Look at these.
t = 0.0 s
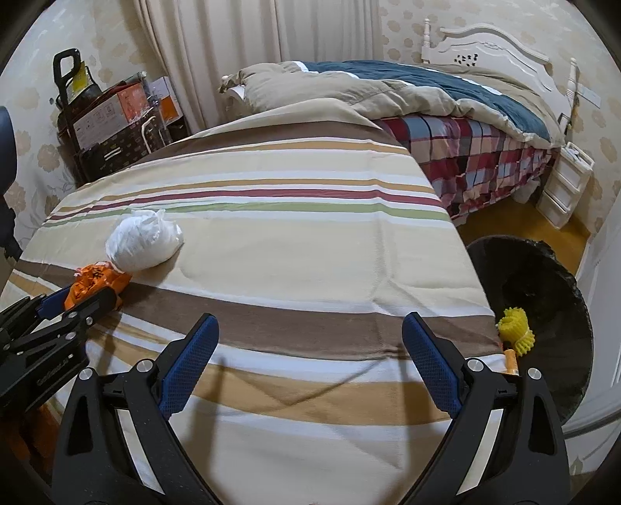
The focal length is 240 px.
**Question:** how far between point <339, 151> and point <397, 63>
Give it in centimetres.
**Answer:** 260.8 cm

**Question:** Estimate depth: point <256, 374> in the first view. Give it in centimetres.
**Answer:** 11.6 cm

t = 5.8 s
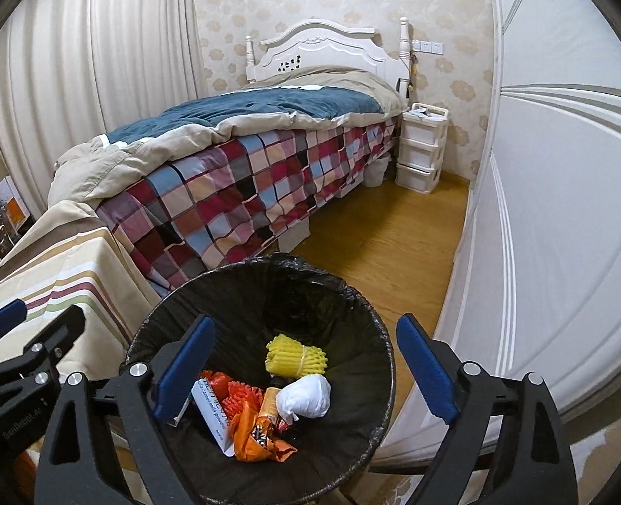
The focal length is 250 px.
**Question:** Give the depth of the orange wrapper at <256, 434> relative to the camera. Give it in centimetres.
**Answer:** 19.9 cm

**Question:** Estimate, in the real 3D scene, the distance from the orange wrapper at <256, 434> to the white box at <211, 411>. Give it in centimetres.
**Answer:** 5.4 cm

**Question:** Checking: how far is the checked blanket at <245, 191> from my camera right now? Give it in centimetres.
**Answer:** 66.4 cm

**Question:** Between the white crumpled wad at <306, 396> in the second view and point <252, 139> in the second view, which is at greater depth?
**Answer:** point <252, 139> in the second view

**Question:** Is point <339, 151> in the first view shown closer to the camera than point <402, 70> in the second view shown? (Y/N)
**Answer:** Y

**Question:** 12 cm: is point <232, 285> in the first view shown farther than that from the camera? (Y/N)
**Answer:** Y

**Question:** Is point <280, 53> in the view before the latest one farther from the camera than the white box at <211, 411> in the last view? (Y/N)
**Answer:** Y

